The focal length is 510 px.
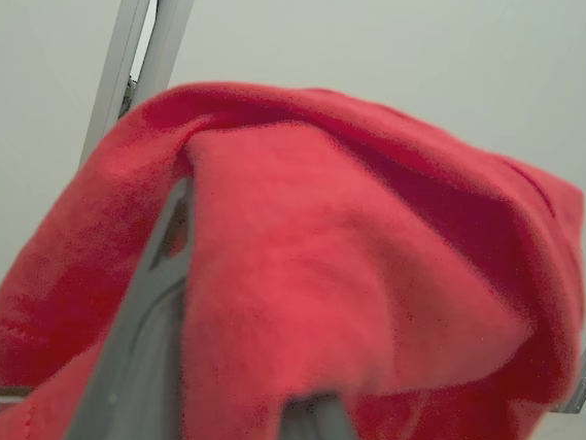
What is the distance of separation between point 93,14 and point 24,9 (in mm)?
73

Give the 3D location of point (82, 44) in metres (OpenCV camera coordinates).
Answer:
(-0.235, -0.196, 0.523)

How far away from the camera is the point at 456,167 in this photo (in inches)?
3.44

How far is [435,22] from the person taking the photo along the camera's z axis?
70.5cm

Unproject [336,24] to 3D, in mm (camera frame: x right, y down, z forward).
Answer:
(55, -253, 643)

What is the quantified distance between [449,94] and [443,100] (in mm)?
13

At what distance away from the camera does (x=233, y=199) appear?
75mm

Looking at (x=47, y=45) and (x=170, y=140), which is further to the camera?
(x=47, y=45)

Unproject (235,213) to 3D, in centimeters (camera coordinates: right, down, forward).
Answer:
(-0.8, -0.1, 7.3)

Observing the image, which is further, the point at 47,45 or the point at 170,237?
the point at 47,45

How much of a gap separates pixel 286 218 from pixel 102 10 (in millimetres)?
541

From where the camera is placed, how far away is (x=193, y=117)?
0.10 meters

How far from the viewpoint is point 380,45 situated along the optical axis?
27.00 inches

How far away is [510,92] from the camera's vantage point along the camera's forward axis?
0.82 meters

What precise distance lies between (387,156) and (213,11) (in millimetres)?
544

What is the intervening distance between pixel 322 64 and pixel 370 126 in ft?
1.99

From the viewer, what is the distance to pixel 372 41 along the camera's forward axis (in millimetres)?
677

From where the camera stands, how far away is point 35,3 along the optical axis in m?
0.48

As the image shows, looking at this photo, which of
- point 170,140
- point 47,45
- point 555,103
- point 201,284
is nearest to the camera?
point 201,284

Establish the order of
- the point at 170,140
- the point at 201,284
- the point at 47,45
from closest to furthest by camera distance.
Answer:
the point at 201,284 → the point at 170,140 → the point at 47,45

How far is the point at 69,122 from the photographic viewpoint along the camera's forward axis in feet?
1.82

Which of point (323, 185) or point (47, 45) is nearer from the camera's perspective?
point (323, 185)
